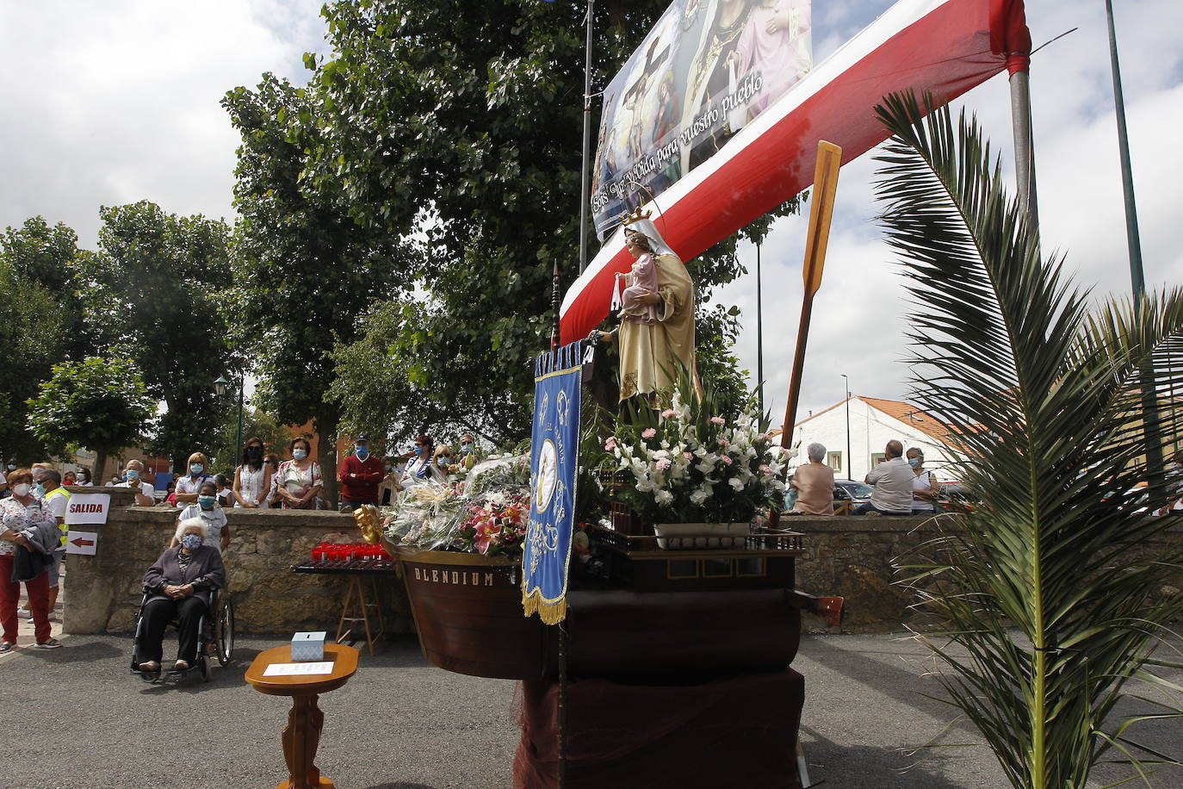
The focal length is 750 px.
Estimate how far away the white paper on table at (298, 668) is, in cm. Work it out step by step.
Endpoints: (265, 670), (333, 667)
Actual span ≈ 36.2 cm
Span in pixels = √((333 - 265)² + (670 - 667)²) = 68 px
Distance from the camera = focal length × actual span / span in pixels = 750 × 36.2 / 68 = 399.3 cm
